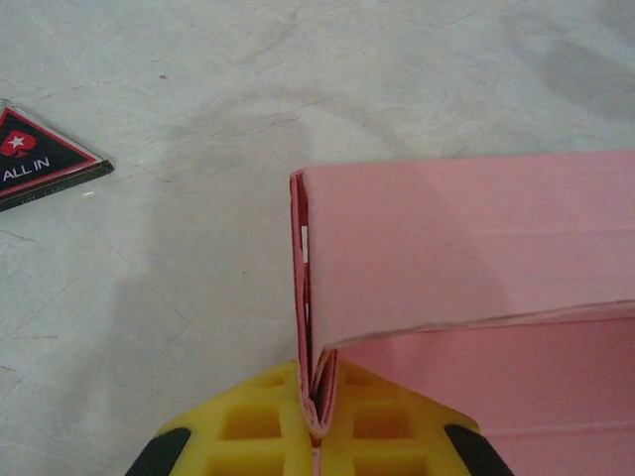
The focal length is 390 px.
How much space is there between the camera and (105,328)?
0.155 m

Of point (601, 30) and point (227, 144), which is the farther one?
point (601, 30)

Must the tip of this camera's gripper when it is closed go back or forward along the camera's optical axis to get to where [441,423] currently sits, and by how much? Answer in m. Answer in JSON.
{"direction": "back", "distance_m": 0.029}

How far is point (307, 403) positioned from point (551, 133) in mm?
223

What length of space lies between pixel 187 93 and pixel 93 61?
0.197ft

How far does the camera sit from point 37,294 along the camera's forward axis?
0.159 m

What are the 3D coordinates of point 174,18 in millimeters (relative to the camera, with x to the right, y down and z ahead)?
(-87, -139, 243)

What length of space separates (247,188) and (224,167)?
17 mm

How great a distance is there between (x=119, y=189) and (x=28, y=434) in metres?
0.105

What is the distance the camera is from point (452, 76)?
0.774ft

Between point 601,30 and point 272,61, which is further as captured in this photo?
point 601,30

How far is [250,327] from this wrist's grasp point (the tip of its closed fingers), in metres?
0.071

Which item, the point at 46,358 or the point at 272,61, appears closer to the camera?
the point at 46,358

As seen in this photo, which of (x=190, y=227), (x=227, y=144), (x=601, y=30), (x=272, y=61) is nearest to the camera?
(x=190, y=227)

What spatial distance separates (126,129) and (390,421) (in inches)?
7.62

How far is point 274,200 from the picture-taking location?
0.613ft

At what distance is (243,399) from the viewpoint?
0.238 ft

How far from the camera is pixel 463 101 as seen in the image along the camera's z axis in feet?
0.743

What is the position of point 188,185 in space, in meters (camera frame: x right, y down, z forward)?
(-0.060, -0.026, 0.188)

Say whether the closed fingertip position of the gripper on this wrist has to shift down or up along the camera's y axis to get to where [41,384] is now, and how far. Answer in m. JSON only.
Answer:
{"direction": "down", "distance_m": 0.019}

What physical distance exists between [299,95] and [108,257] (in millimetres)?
131

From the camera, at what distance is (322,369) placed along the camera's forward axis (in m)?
0.074

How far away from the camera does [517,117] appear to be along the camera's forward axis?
0.224 m

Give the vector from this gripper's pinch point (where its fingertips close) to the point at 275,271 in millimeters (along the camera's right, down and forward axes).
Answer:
(-17, -21, 78)

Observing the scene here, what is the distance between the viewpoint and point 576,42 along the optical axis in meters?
0.260

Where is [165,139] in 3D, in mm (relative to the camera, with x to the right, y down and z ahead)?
(-75, -51, 200)

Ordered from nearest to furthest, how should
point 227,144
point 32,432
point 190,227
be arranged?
1. point 32,432
2. point 190,227
3. point 227,144
